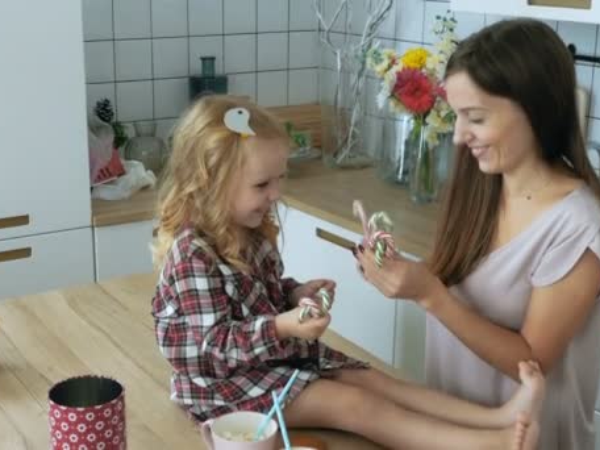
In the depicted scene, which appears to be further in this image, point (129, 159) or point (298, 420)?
point (129, 159)

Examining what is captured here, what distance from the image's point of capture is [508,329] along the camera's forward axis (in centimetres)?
152

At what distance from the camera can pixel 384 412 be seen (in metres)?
1.37

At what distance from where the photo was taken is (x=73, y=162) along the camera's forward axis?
8.93ft

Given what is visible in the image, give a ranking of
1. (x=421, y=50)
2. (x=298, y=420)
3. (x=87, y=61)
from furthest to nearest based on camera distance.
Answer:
1. (x=87, y=61)
2. (x=421, y=50)
3. (x=298, y=420)

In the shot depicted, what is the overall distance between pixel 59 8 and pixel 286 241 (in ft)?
3.16

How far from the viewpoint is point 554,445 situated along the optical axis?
5.12ft

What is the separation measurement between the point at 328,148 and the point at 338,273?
65 centimetres

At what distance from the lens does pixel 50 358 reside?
63.9 inches

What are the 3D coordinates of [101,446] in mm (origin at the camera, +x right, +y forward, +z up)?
(-249, 1162, -279)

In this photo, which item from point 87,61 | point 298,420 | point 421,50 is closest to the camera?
point 298,420

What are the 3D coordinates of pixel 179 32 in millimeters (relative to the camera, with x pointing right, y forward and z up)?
(-415, 3187, 664)

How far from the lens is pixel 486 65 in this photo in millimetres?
1407

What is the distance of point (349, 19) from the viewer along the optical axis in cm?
337

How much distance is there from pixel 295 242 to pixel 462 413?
1.48 metres

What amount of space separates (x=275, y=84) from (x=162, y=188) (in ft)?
6.36

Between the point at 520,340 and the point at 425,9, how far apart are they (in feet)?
5.98

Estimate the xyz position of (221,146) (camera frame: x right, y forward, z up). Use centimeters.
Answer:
(-12, 147, 12)

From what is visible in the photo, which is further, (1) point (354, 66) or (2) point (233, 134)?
(1) point (354, 66)

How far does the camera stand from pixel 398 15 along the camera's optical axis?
317cm

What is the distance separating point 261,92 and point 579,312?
2166 millimetres

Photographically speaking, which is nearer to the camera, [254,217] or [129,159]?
[254,217]

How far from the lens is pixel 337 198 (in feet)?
9.24
